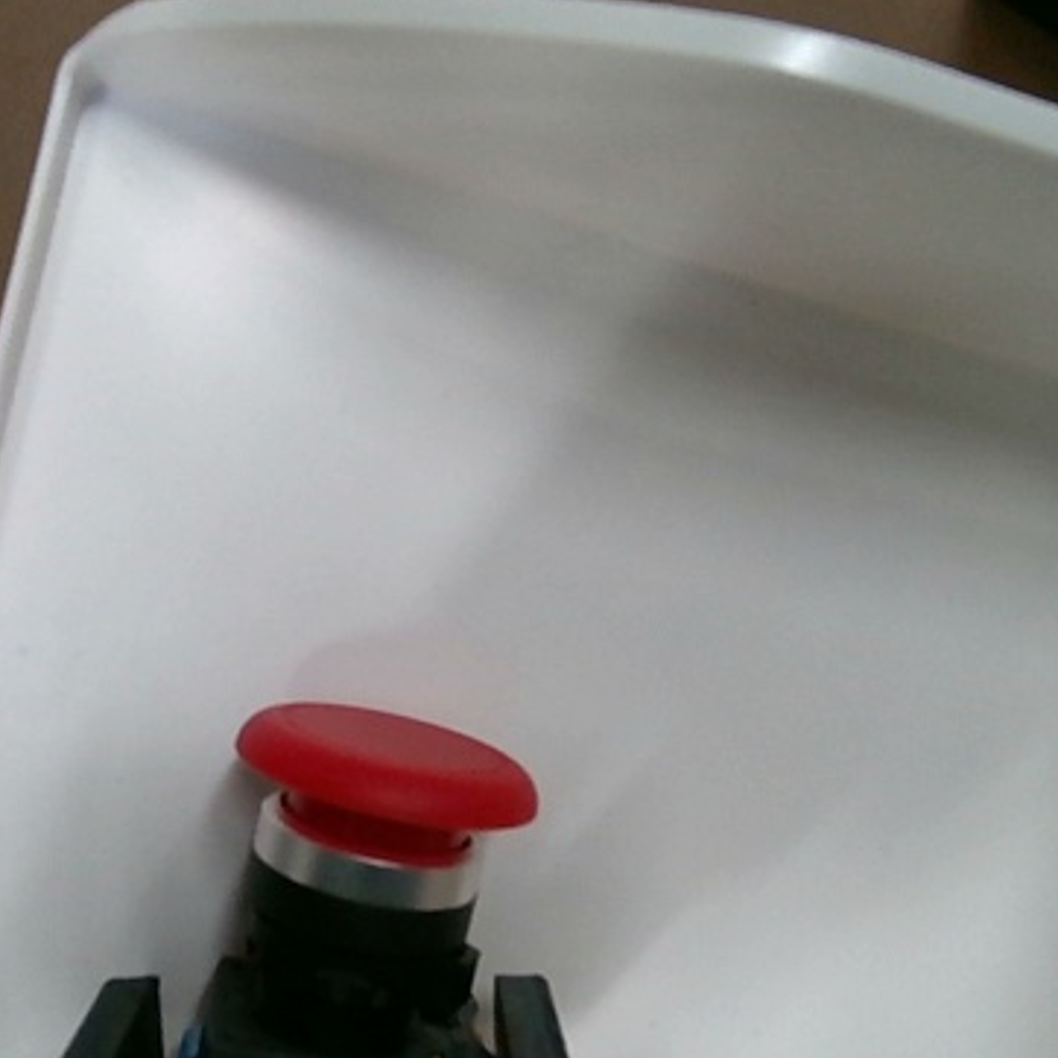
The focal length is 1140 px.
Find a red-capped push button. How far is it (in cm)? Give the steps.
Location: (381, 784)
Opposite edges: (240, 754), (532, 817)
Size in pixels = √((532 − 240)² + (817 − 754)²) = 299 px
Real size ≈ 3.7 cm
Depth = focal length × real size / size in pixels = 1140 × 3.7 / 299 = 14.1 cm
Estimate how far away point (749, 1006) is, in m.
0.174
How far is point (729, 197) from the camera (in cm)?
13.5
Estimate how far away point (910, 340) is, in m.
0.168
